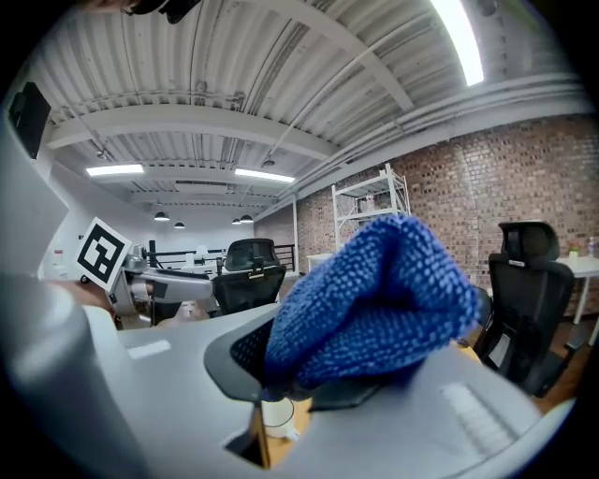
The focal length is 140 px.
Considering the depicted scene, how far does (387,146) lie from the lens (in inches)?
73.68

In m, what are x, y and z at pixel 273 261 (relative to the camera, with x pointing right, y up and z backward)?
(-0.177, -0.174, -0.896)

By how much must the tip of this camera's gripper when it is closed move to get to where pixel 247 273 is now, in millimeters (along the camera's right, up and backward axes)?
(-307, -176, -678)

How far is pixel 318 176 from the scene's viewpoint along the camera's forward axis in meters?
3.090

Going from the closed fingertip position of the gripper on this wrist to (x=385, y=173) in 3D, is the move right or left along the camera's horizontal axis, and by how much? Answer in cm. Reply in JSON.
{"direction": "right", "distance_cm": 103.2}

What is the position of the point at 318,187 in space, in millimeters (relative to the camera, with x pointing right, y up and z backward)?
(425, 1143, -3321)

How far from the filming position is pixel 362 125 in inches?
73.21

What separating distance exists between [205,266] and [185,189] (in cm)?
226.3

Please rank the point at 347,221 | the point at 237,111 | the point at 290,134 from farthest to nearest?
the point at 347,221
the point at 290,134
the point at 237,111

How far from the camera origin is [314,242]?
140.89 inches

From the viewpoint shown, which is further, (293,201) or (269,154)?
(293,201)

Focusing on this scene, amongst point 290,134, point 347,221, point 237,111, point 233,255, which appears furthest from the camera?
point 347,221

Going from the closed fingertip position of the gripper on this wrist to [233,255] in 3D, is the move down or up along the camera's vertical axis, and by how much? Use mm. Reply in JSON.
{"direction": "down", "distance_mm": 67}

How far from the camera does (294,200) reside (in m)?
4.106

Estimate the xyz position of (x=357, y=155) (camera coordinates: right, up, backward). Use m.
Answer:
(1.003, 1.394, -2.214)

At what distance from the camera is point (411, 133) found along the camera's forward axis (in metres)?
1.489

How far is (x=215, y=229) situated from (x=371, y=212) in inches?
164.16

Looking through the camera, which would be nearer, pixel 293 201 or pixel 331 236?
pixel 331 236

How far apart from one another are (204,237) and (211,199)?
1.139 meters

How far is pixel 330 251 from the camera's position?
3.143 meters

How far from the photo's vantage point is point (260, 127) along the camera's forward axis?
1629mm

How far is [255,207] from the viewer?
15.192ft

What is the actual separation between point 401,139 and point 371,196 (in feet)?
3.633

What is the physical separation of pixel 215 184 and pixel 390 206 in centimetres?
378.1

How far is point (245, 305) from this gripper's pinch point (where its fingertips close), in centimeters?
99.3

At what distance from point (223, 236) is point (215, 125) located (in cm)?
337.4

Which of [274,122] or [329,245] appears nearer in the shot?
[274,122]
